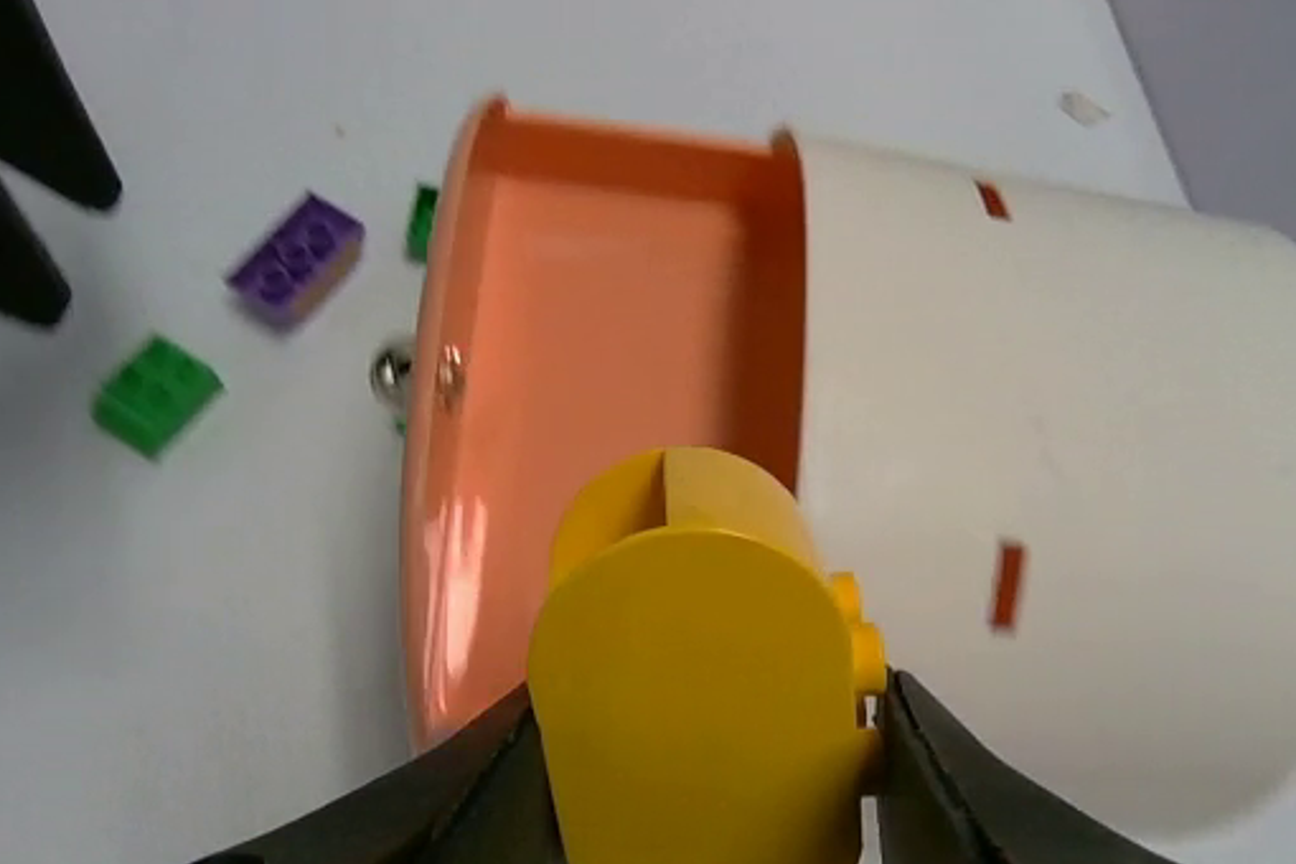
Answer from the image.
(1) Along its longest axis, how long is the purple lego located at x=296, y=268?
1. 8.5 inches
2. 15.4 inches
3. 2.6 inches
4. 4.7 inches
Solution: 3. 2.6 inches
